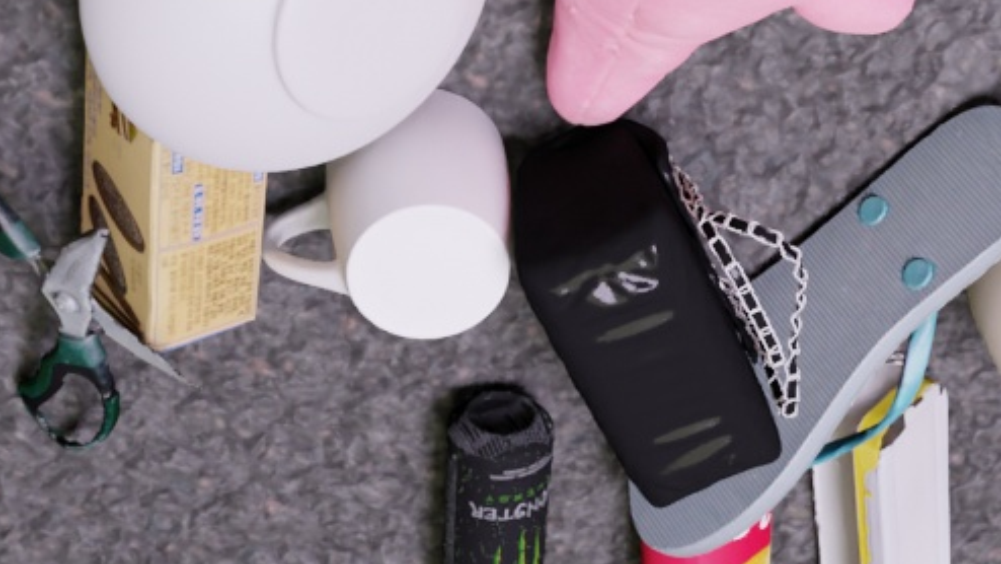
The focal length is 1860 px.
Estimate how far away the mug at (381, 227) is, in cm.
80.3
